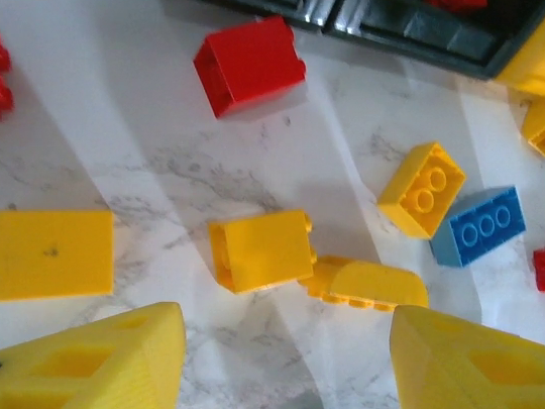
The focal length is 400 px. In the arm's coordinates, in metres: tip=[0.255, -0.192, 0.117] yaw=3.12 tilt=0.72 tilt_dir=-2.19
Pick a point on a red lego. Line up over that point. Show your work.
Red lego: at (246, 64)
Spot straight below the gripper: (191, 274)
Gap right in the image ~ 0.015 m
Gap up in the image ~ 0.094 m
Image right, in the arm's axes = (cos(yaw), sin(yaw)) = (cos(3.12), sin(3.12)) = (-1.000, 0.022)
Image up, in the arm's axes = (-sin(yaw), cos(yaw)) = (-0.022, -1.000)
Move = gap right * image right + gap up * image up = 0.015 * (-1.000, 0.022) + 0.094 * (-0.022, -1.000) = (-0.017, -0.094) m
Goal = tip + move = (0.255, -0.192) + (-0.017, -0.094) = (0.238, -0.286) m
Length of the move = sqrt((-0.017)**2 + (-0.094)**2) = 0.096 m
Lined up to begin with (within 0.02 m)? 0.096 >= 0.02, so no
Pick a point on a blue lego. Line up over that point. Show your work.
Blue lego: at (485, 218)
Spot straight below the gripper: (191, 274)
Gap right in the image ~ 0.178 m
Gap up in the image ~ 0.029 m
Image right, in the arm's axes = (cos(yaw), sin(yaw)) = (cos(3.12), sin(3.12)) = (-1.000, 0.022)
Image up, in the arm's axes = (-sin(yaw), cos(yaw)) = (-0.022, -1.000)
Move = gap right * image right + gap up * image up = 0.178 * (-1.000, 0.022) + 0.029 * (-0.022, -1.000) = (-0.179, -0.025) m
Goal = tip + move = (0.255, -0.192) + (-0.179, -0.025) = (0.076, -0.217) m
Length of the move = sqrt((-0.179)**2 + (-0.025)**2) = 0.181 m
Lined up to begin with (within 0.02 m)? 0.181 >= 0.02, so no
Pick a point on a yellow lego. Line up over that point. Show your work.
Yellow lego: at (421, 192)
Spot straight below the gripper: (191, 274)
Gap right in the image ~ 0.126 m
Gap up in the image ~ 0.043 m
Image right, in the arm's axes = (cos(yaw), sin(yaw)) = (cos(3.12), sin(3.12)) = (-1.000, 0.022)
Image up, in the arm's axes = (-sin(yaw), cos(yaw)) = (-0.022, -1.000)
Move = gap right * image right + gap up * image up = 0.126 * (-1.000, 0.022) + 0.043 * (-0.022, -1.000) = (-0.127, -0.040) m
Goal = tip + move = (0.255, -0.192) + (-0.127, -0.040) = (0.128, -0.232) m
Length of the move = sqrt((-0.127)**2 + (-0.040)**2) = 0.133 m
Lined up to begin with (within 0.02 m)? 0.133 >= 0.02, so no
